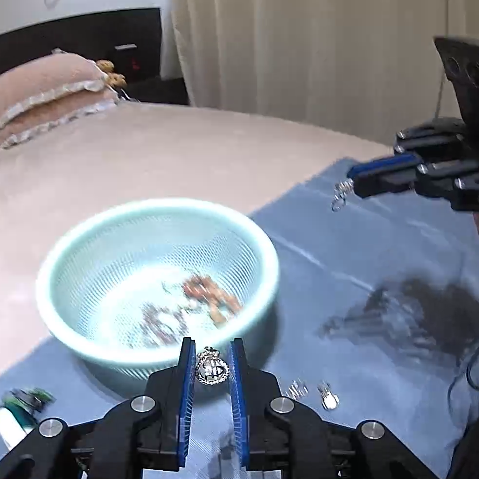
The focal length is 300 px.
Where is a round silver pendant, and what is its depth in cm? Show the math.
Pixel: (212, 370)
Edge pixels: (213, 347), (213, 385)
Size in the image = 385 - 347 = 38 px
True size ~ 1.6 cm
Depth = focal length * true size / size in the image = 300 * 1.6 / 38 = 12.6 cm
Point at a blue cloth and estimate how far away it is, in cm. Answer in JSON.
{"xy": [381, 268], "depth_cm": 33.0}
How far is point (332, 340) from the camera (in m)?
0.265
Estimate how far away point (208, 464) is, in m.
0.190
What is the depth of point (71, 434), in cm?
6.5
